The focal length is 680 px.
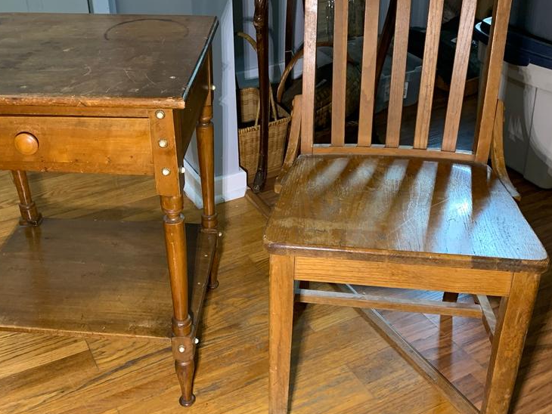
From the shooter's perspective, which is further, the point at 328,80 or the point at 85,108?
the point at 328,80

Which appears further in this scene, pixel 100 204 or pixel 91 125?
pixel 100 204

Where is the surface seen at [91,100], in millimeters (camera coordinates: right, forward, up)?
(-302, 1097, 175)

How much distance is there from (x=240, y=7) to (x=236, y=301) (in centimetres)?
134

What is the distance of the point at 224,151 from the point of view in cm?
212

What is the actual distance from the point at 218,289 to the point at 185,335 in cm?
45

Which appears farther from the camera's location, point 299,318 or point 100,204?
point 100,204

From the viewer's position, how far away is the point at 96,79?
1.16m

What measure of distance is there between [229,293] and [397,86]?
0.71 meters

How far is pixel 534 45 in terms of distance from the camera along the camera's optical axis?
2128 mm

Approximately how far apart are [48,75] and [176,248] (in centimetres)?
39

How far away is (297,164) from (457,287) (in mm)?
432

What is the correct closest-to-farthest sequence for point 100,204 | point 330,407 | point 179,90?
point 179,90 < point 330,407 < point 100,204

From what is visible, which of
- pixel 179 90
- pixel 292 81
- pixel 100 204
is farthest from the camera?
pixel 292 81

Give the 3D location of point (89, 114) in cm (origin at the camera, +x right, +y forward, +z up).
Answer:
(-31, 113, 16)

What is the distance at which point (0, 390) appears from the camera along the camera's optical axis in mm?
1505

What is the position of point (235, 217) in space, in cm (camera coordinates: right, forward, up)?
(-13, 212, -3)

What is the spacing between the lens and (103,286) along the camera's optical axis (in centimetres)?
154

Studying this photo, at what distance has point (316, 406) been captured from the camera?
4.88 ft

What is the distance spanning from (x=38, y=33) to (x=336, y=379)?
0.99 metres

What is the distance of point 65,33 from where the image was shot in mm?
1386

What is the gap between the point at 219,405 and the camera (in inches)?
58.5

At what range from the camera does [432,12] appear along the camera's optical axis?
1417mm
